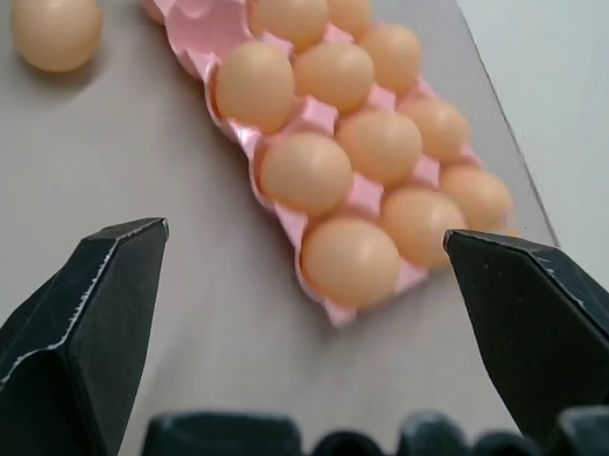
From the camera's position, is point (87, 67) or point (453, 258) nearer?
point (453, 258)

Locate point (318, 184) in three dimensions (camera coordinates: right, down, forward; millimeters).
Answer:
(6, -19, 197)

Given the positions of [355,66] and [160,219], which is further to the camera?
[355,66]

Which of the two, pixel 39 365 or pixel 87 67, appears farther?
pixel 87 67

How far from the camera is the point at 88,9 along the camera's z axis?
20.1cm

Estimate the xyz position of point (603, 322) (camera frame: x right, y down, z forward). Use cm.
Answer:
(4.0, 1.3, 6.3)

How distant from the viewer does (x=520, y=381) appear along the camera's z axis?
3.11 inches

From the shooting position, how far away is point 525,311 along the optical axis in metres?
0.076

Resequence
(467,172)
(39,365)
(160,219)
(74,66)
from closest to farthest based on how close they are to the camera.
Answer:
(39,365), (160,219), (74,66), (467,172)

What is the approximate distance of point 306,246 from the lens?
199mm

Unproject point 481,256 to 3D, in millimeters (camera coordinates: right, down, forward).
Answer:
(34, 6, 91)

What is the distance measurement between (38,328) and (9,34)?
0.718 feet

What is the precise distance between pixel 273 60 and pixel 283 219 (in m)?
0.075

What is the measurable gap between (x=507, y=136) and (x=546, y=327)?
30.1 centimetres

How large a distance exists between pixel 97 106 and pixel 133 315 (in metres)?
0.169

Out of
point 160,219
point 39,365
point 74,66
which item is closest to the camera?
point 39,365

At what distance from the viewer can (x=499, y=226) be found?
253 millimetres

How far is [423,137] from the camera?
0.245m

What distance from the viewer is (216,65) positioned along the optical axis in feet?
0.699

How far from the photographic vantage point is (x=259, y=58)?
0.207 meters

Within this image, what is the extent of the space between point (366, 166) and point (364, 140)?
0.042ft

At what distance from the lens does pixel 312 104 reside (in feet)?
0.740
